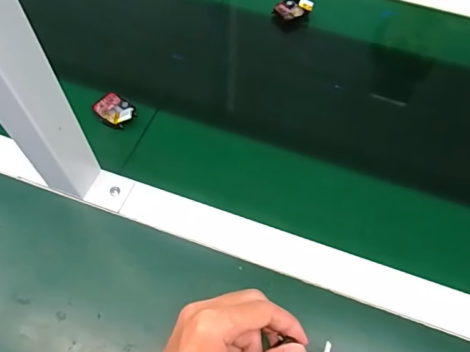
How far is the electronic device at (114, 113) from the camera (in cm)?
47.8
